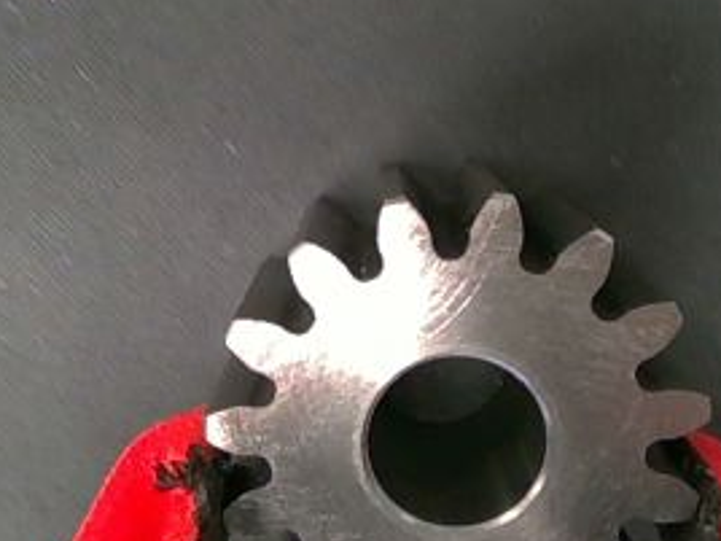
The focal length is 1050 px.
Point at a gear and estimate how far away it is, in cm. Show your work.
Pixel: (458, 518)
Endpoints: (280, 531), (679, 314)
Size in the image = sqrt((679 - 280)^2 + (531 - 314)^2) = 454 px
Real size: about 3.8 cm
Distance = focal length * real size / size in the image = 1050 * 3.8 / 454 = 8.8 cm
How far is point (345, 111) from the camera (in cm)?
10.6
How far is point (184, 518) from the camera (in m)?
0.083
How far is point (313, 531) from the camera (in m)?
0.087
